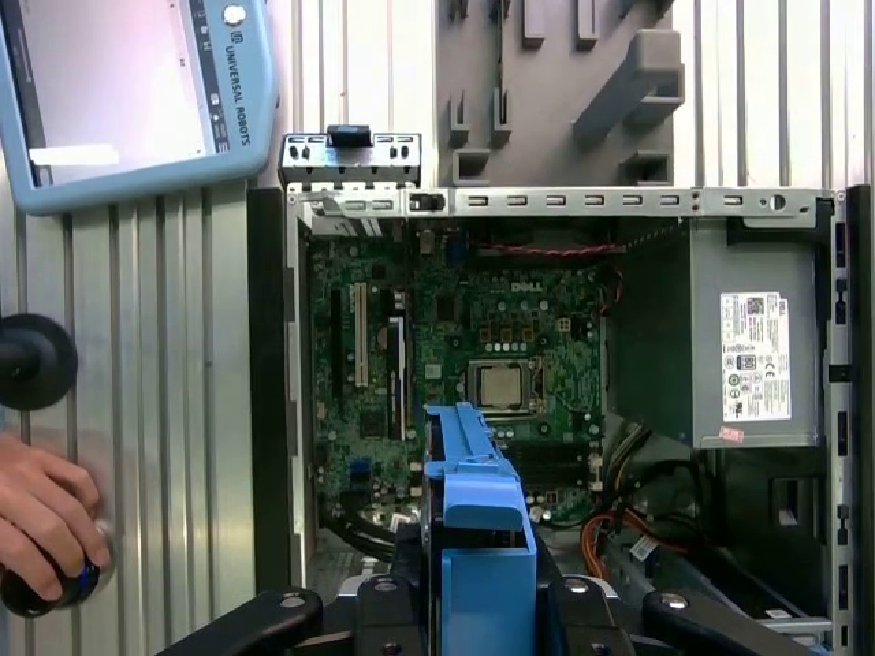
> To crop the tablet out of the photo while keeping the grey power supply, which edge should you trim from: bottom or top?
top
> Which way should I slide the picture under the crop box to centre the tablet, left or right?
right
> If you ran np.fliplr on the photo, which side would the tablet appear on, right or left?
right
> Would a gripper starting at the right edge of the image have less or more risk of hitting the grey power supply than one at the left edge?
more
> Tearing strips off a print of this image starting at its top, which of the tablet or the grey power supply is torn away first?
the tablet
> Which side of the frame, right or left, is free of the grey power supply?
left
